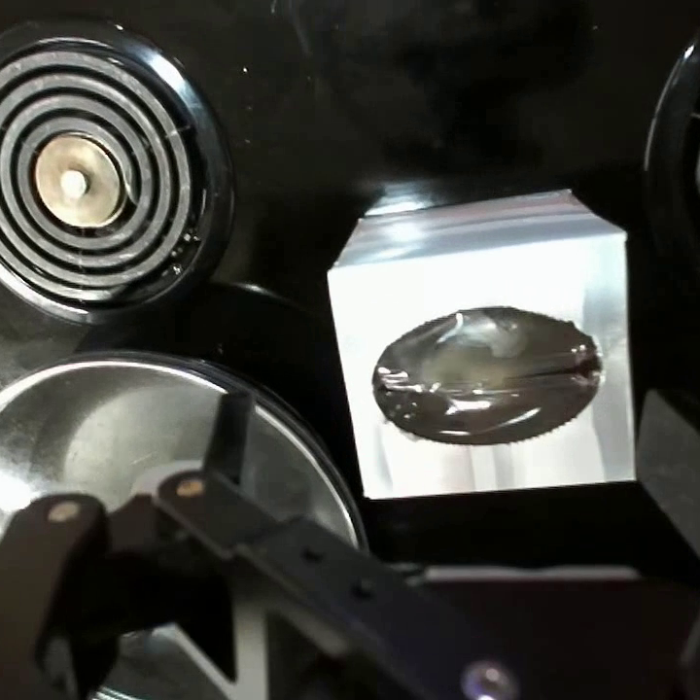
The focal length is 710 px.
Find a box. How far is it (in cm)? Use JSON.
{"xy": [476, 288], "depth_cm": 29.2}
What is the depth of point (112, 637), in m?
0.12
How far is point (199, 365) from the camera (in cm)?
39.9
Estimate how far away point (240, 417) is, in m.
0.14
